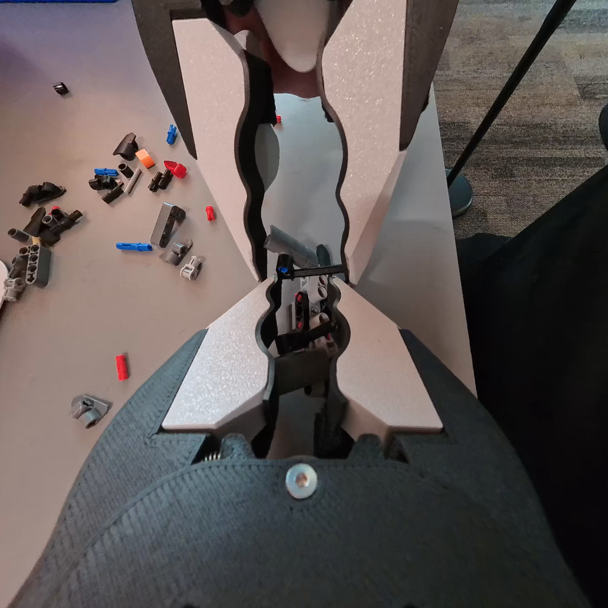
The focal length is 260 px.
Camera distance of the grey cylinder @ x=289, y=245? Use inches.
It's 5.2 inches away.
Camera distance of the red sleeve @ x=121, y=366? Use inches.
It's 6.1 inches away.
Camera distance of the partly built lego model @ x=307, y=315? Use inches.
It's 5.3 inches away.
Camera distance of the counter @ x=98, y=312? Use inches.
It's 6.7 inches away.
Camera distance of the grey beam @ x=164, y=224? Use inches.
It's 6.9 inches away.
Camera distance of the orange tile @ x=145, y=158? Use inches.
It's 7.9 inches away.
